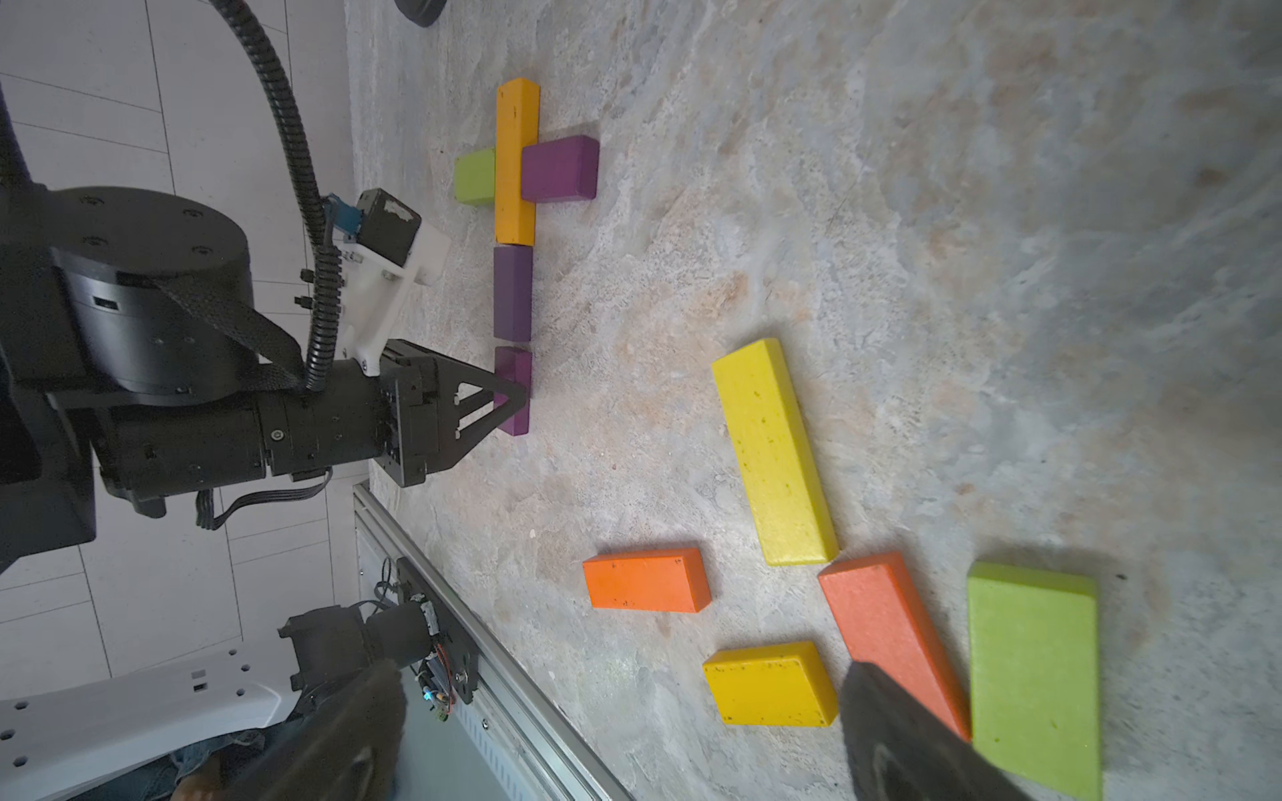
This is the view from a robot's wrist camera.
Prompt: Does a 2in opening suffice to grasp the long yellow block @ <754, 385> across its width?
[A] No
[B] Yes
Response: [B] Yes

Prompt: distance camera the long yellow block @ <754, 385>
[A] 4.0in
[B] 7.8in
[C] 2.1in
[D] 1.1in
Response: [B] 7.8in

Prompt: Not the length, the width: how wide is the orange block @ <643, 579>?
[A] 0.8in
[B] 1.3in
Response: [B] 1.3in

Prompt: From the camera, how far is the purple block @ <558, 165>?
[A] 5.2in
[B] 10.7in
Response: [B] 10.7in

